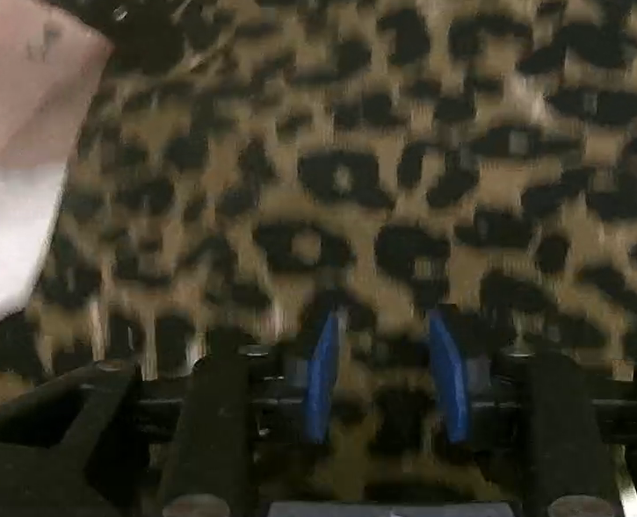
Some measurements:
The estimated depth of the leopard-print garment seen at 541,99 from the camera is 19.8cm.
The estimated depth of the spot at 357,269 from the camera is 19.2cm.
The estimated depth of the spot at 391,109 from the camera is 21.4cm.
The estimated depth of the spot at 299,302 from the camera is 19.4cm.
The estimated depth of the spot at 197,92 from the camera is 24.3cm.
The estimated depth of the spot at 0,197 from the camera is 28.3cm.
